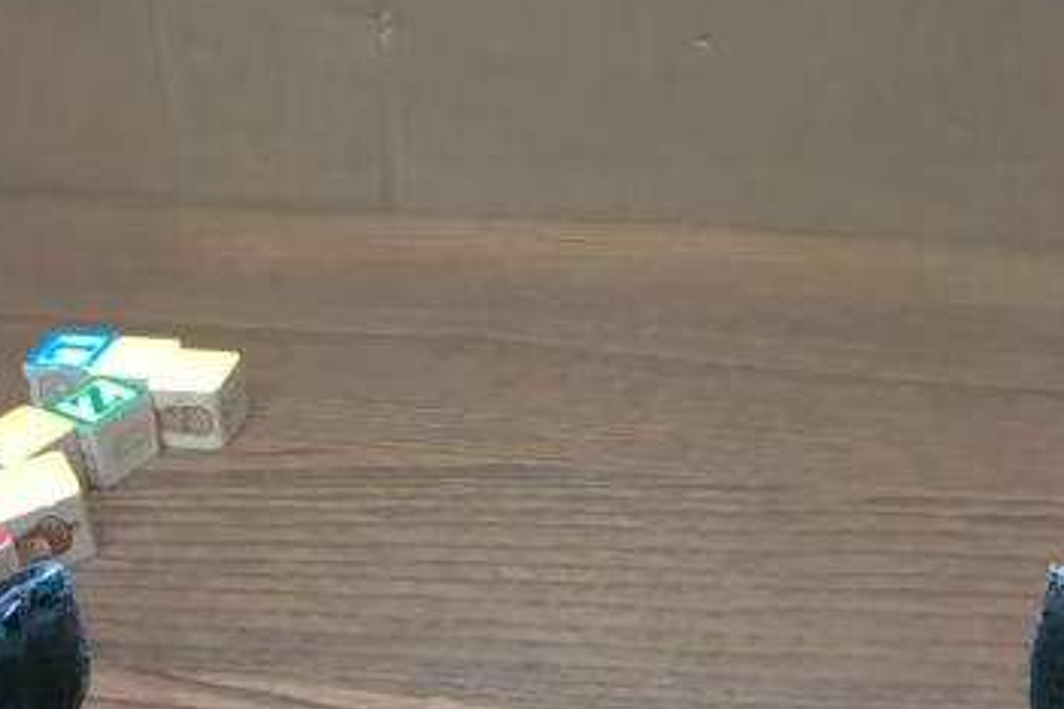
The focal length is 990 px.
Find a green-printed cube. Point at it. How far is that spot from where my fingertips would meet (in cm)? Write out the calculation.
Where the fingertips would meet: at (549, 620), depth: about 9.5 cm
Green-printed cube: at (113, 413), depth: about 39.1 cm
Forward = object depth - fingertip depth = 39.1 - 9.5 = 29.6 cm
Right of the fingertips: about -17.5 cm
Down from the fingertips: about 2.7 cm
Distance = sqrt(forward^2 + right^2 + down^2) = sqrt(29.6^2 + (-17.5)^2 + 2.7^2) = 34.5 cm
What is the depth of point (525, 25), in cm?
59.4
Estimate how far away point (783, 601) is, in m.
0.34
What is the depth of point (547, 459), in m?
0.42
